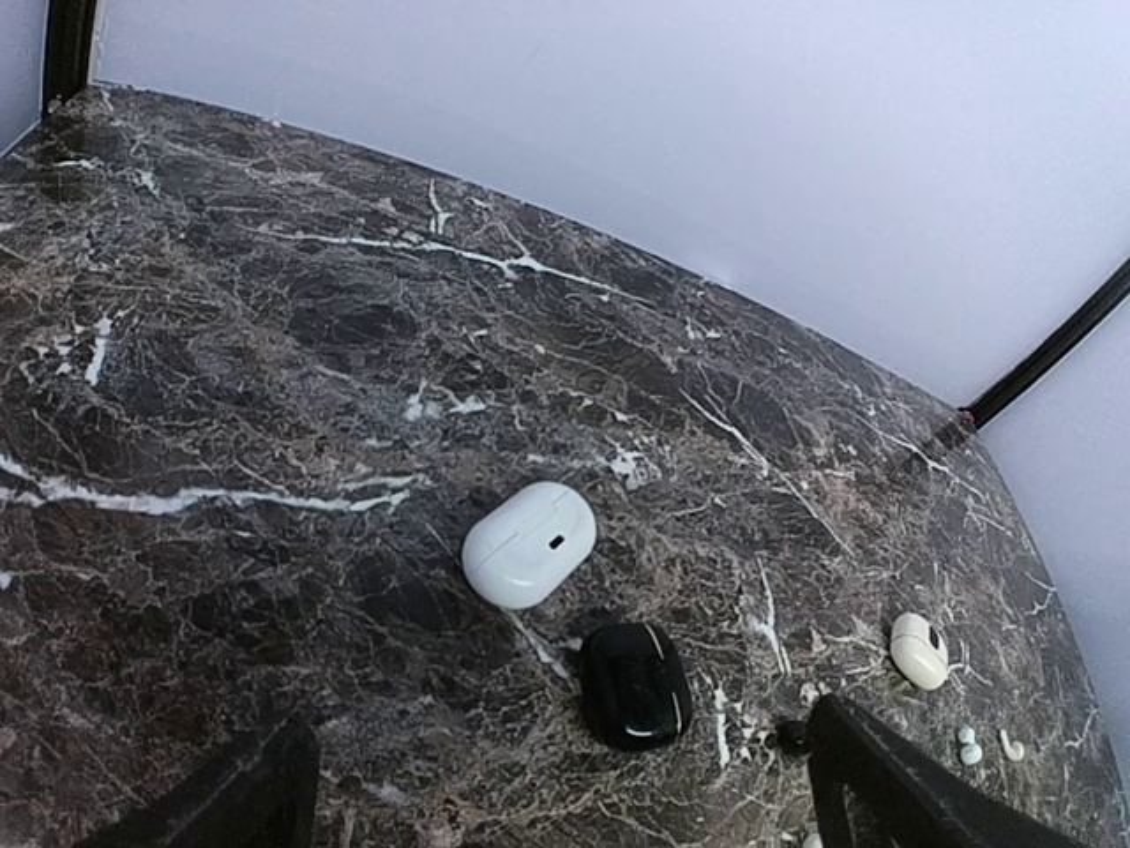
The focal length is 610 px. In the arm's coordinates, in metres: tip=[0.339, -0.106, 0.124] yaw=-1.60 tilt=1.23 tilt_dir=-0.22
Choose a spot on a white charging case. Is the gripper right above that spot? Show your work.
White charging case: pixel (527, 546)
Going straight down, the gripper lands at: (394, 809)
Gap right in the image ≈ 0.033 m
Gap up in the image ≈ 0.100 m
Image right, in the arm's axes = (cos(yaw), sin(yaw)) = (cos(-1.60), sin(-1.60)) = (-0.029, -1.000)
Image up, in the arm's axes = (-sin(yaw), cos(yaw)) = (1.000, -0.029)
Move = gap right × image right + gap up × image up = 0.033 × (-0.029, -1.000) + 0.100 × (1.000, -0.029) = (0.099, -0.036) m
New position = tip + move = (0.339, -0.106) + (0.099, -0.036) = (0.438, -0.142) m
Length of the move = √(0.099² + (-0.036)²) = 0.105 m
Lined up (within 0.02 m)? 0.105 ≥ 0.02, so no
